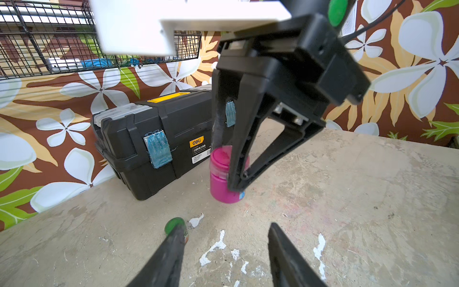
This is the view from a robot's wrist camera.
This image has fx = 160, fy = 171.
The pink jar — how far ahead of the fingertips along the approach axis?
0.039 m
Please give the horizontal and the vertical move that line up the jaws with the pink jar.
0.007 m left, then 0.001 m up
Suppose you drive the end effector forward by 0.1 m. Would you still come up short of the toolbox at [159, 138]?
Yes
How much more forward travel do the fingers need to be level with the lid?
0.051 m
The lid - up or down from the gripper's centerline in the wrist image?
Up
